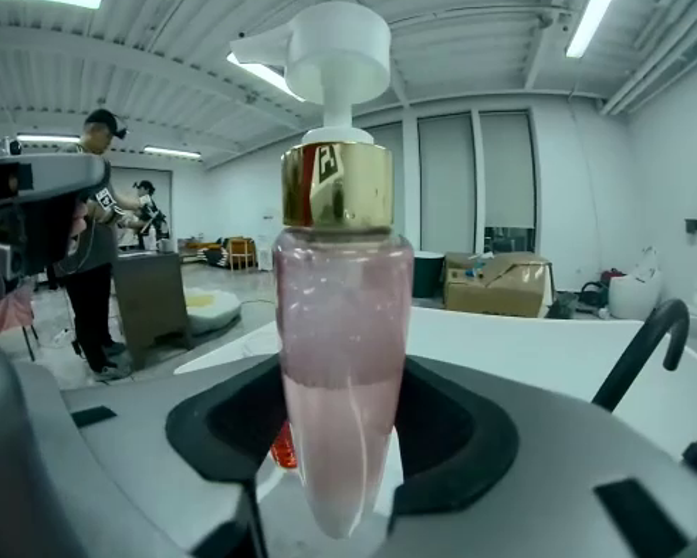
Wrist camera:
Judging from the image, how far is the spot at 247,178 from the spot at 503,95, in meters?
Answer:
approximately 5.60 m
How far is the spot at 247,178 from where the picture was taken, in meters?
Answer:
approximately 4.75 m
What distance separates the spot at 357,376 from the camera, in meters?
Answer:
approximately 0.08 m
